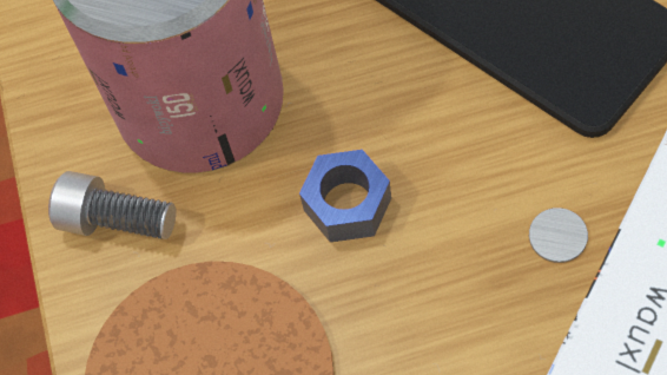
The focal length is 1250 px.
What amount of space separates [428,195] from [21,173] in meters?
0.17

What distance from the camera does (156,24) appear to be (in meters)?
0.44

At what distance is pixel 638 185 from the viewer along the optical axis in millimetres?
515

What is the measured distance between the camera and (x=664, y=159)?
0.35 metres

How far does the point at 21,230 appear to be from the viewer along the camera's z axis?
4.969 ft

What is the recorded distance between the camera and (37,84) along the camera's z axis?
0.56 metres

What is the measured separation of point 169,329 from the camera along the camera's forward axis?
50.2 cm

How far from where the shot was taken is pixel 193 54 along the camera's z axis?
454mm

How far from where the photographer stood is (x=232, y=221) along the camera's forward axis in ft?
1.72

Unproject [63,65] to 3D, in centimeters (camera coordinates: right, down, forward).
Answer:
(-12.1, -5.5, 56.6)

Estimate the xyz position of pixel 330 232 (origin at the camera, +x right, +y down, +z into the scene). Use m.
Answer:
(-0.001, 0.018, 0.508)

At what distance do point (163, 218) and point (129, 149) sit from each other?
0.171ft

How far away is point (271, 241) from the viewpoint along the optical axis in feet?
1.70

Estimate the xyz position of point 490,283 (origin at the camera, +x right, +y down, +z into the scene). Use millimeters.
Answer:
(63, 39, 502)
